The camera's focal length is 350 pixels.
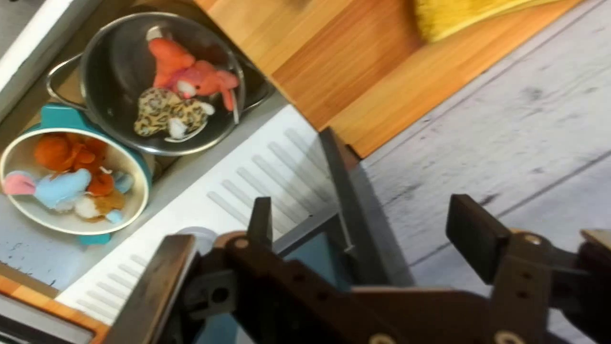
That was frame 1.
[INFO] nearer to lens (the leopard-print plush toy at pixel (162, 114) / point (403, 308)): point (403, 308)
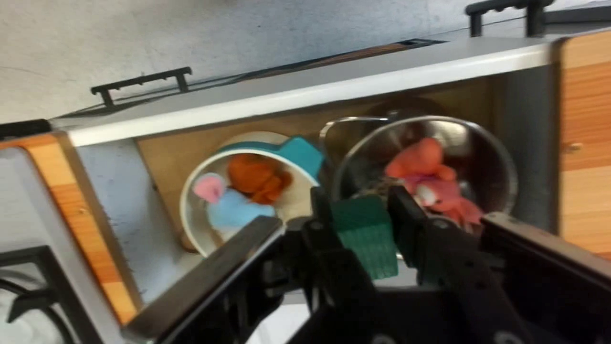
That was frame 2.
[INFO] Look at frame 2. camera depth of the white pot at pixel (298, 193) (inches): 12.7
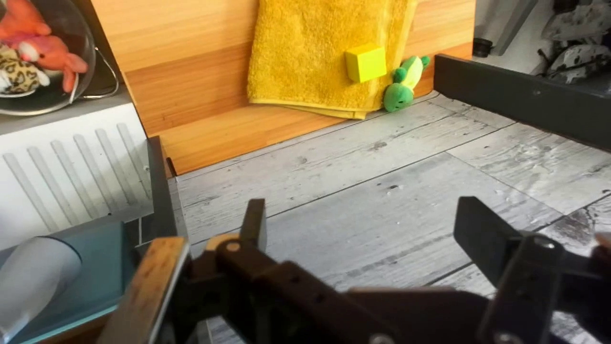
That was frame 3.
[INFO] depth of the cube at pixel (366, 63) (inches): 13.8
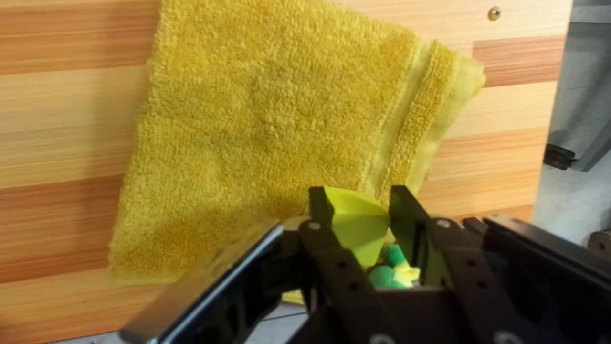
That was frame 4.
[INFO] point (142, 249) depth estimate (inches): 7.8
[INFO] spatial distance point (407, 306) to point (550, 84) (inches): 8.4
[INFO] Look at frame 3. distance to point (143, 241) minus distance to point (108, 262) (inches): 2.6
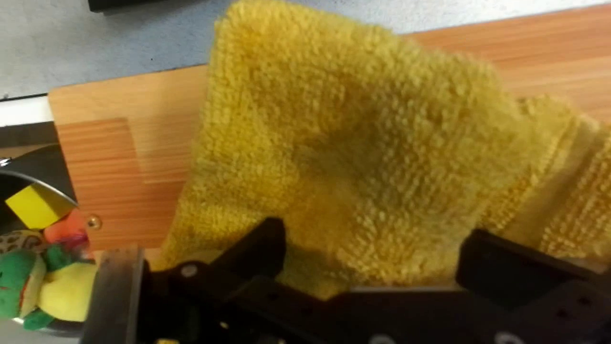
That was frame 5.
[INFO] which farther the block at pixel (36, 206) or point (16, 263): block at pixel (36, 206)
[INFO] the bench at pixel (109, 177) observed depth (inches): 6.2
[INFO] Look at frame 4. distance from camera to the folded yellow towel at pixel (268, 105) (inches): 7.3
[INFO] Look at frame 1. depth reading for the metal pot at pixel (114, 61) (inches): 12.0
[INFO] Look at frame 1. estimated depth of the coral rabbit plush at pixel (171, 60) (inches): 12.0
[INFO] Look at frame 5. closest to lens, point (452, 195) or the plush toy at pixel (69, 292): point (452, 195)
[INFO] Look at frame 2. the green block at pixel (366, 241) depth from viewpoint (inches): 5.9
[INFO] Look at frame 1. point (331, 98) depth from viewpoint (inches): 10.7
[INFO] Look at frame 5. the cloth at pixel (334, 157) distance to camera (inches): 4.8
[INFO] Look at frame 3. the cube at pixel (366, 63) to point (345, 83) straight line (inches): 1.2
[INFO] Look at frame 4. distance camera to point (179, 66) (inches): 6.7
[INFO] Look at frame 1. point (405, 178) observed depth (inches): 10.2
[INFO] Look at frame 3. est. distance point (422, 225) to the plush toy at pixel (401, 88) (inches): 7.6
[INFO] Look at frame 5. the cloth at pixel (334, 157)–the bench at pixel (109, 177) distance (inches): 4.1
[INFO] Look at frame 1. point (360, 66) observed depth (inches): 10.2
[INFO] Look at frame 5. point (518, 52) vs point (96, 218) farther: point (96, 218)
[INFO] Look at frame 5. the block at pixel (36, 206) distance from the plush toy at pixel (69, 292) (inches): 2.9
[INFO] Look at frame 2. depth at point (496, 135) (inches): 11.8
